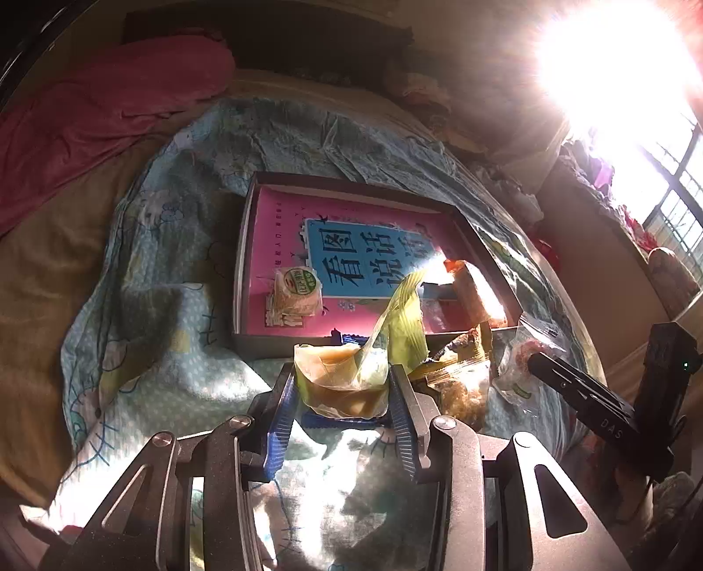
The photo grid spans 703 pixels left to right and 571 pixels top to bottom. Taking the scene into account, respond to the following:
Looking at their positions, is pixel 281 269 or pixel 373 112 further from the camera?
pixel 373 112

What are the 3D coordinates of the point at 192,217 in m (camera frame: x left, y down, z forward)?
(0.168, -0.092, 0.252)

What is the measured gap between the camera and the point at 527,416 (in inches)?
9.14

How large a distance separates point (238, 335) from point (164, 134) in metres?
0.53

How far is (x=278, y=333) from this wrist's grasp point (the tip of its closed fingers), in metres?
0.09

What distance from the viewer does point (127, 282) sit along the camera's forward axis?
0.568 ft

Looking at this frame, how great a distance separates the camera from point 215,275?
0.21 meters

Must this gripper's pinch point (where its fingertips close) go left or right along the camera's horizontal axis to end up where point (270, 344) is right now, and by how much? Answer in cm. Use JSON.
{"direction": "left", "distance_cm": 5.0}

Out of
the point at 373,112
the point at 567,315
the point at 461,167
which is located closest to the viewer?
the point at 567,315

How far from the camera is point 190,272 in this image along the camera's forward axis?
20.9 centimetres

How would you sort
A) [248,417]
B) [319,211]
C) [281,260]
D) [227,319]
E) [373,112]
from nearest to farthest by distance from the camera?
[248,417], [227,319], [281,260], [319,211], [373,112]

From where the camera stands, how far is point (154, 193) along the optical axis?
26.0cm

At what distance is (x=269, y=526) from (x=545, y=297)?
49.5 centimetres

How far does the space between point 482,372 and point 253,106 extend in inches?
25.79

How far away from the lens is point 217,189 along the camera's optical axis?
11.44 inches

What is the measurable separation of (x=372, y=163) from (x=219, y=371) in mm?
498

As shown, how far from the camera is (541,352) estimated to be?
17.9 cm

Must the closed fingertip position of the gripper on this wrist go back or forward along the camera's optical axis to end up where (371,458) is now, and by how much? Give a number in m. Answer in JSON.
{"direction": "forward", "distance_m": 0.039}

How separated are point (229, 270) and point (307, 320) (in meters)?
0.08

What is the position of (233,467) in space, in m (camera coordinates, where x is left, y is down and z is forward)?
(0.030, 0.044, 0.058)

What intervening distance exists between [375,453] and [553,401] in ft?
0.85

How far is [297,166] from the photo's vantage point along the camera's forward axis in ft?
1.28

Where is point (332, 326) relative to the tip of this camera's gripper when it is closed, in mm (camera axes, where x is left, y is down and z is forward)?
(11, -14, 96)

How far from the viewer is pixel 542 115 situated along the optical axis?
109.1 cm

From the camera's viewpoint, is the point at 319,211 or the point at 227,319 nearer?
the point at 227,319

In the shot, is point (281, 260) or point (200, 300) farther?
point (281, 260)

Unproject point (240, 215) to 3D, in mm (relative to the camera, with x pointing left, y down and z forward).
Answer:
(117, -95, 273)
